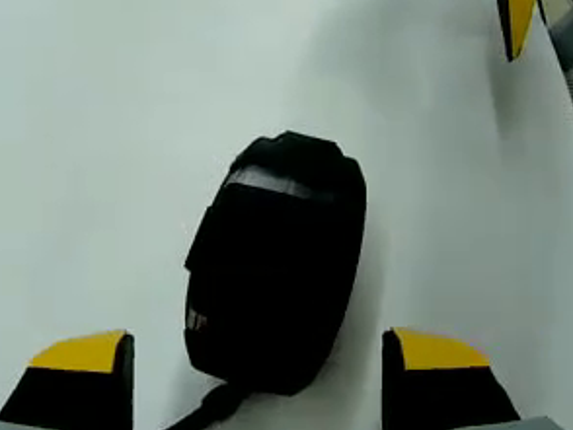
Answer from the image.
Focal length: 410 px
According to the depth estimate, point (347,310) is 18 centimetres from the camera.
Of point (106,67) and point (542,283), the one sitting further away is point (106,67).
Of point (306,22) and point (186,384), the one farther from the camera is point (306,22).
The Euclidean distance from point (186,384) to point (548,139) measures 27 centimetres.
